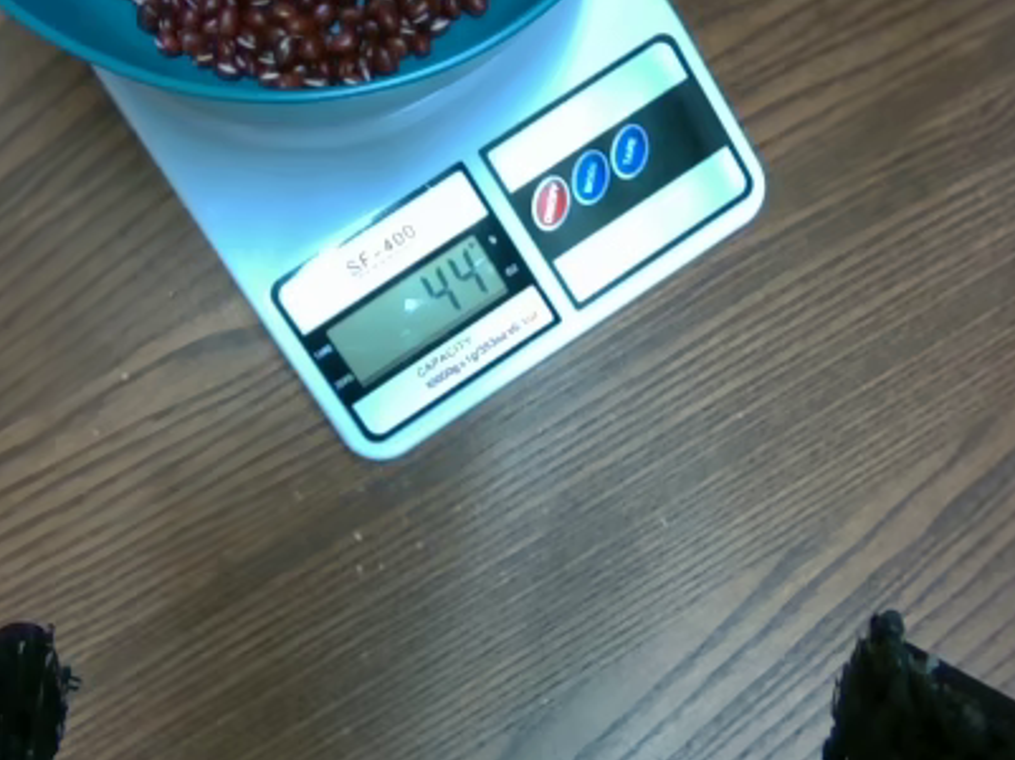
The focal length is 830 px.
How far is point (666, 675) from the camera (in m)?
0.267
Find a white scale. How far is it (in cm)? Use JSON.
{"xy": [441, 224], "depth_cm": 24.2}
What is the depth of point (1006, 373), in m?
0.275
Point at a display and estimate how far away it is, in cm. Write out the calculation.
Pixel: (441, 295)
Edge pixels: (345, 359), (493, 261)
Apparent size = sqrt((493 - 345)^2 + (359 - 261)^2) = 178 px
True size: about 5.3 cm
Distance = focal length * true size / apparent size = 830 * 5.3 / 178 = 24.7 cm
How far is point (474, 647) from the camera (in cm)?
26.3
